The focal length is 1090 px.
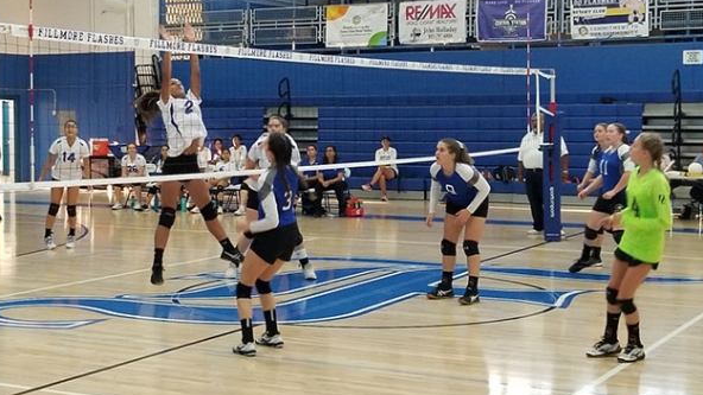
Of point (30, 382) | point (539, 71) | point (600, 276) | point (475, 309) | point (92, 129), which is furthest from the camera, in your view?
point (92, 129)

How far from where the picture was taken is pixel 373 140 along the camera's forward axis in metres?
21.2

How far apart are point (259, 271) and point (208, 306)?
2085 millimetres

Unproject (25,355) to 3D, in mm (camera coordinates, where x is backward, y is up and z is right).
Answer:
(-7254, -1058, -2184)

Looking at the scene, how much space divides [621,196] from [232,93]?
12.0 m

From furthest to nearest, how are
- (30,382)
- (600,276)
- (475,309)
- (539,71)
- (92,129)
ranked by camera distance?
1. (92,129)
2. (539,71)
3. (600,276)
4. (475,309)
5. (30,382)

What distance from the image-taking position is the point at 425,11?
2043 cm

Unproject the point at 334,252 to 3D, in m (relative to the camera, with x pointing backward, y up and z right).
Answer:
(-13.06, -0.65, -0.21)

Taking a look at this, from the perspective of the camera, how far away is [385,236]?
1479cm

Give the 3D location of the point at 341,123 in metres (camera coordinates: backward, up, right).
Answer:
(-21.45, 1.46, -0.20)

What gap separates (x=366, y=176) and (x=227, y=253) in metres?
11.0

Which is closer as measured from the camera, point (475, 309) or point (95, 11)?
point (475, 309)

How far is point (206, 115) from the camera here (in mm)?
22583

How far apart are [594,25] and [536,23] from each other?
3.33ft

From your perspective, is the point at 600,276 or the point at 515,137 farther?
the point at 515,137

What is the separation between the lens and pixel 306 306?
30.3ft

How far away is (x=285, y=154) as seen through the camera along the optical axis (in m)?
7.38

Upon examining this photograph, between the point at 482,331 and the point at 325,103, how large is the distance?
1389 cm

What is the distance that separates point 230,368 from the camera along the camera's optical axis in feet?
22.7

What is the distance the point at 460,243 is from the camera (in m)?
14.2

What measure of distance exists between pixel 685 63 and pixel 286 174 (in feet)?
43.1

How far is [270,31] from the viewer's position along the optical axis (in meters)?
22.6
